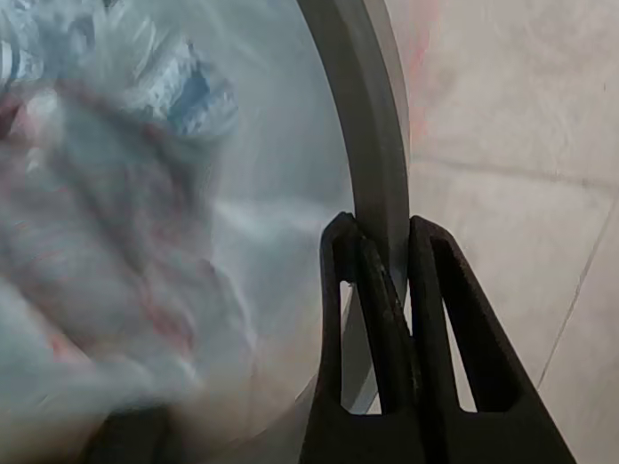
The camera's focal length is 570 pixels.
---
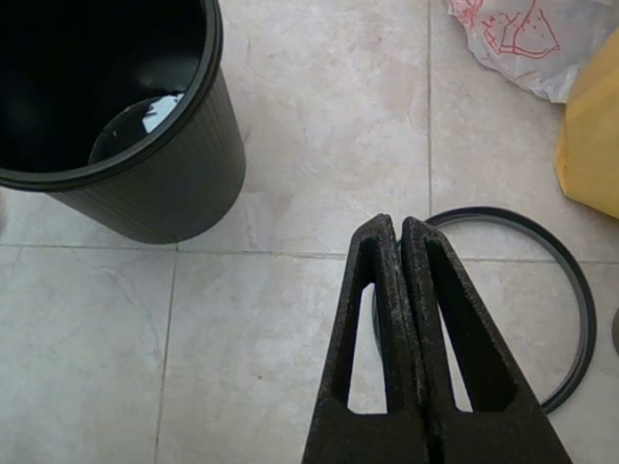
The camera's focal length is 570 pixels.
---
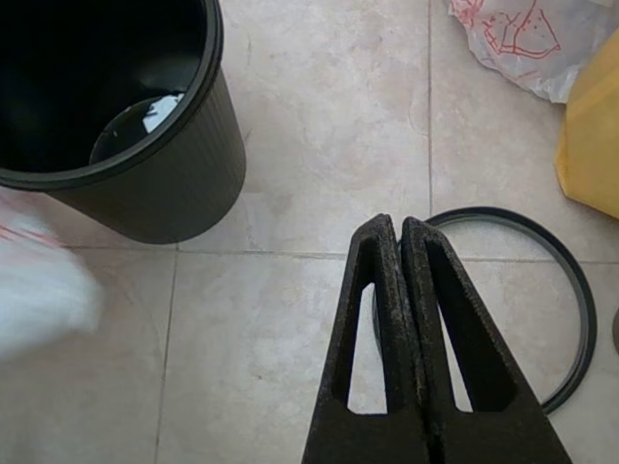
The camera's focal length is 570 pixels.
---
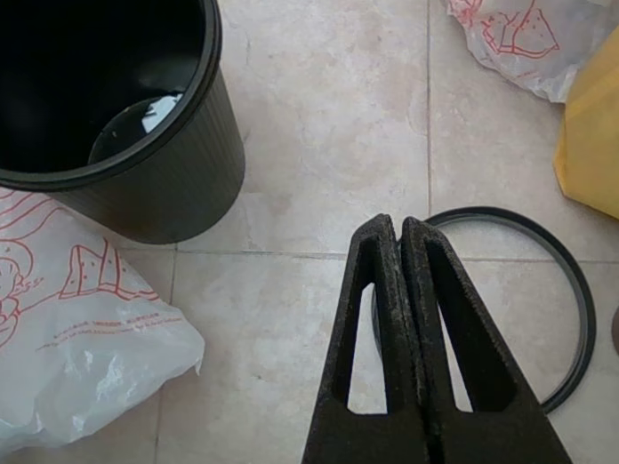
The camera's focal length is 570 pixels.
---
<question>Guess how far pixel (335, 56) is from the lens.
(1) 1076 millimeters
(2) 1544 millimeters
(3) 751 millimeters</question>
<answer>(3)</answer>
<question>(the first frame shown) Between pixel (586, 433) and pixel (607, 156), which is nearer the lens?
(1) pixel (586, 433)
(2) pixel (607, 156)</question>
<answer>(2)</answer>
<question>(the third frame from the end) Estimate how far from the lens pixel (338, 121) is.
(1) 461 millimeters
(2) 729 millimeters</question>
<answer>(2)</answer>
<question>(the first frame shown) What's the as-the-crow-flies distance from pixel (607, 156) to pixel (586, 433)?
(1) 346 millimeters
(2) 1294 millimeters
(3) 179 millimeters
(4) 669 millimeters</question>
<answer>(1)</answer>
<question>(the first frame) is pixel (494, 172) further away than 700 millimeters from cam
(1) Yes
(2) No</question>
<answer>(2)</answer>
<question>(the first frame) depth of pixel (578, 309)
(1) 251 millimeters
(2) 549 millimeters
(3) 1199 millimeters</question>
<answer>(2)</answer>
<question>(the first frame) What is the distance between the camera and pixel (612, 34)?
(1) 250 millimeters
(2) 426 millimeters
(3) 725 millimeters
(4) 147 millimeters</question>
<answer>(2)</answer>
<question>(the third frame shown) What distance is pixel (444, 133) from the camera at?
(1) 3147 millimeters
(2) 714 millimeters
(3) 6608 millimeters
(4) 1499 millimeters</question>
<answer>(2)</answer>
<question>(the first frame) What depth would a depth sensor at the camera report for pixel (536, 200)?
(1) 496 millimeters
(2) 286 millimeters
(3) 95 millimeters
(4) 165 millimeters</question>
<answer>(1)</answer>
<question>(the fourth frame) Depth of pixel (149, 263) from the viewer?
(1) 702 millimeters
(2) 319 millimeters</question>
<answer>(1)</answer>
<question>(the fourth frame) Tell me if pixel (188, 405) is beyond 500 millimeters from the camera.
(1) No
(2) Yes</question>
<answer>(2)</answer>
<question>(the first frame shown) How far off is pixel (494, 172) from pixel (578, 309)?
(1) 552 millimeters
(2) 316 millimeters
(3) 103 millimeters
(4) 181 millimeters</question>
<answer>(4)</answer>
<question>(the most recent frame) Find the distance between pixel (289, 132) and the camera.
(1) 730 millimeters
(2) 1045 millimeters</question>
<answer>(1)</answer>
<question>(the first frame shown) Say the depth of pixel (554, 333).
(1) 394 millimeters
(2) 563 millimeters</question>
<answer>(2)</answer>
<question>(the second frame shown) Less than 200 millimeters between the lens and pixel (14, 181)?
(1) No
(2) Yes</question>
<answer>(1)</answer>
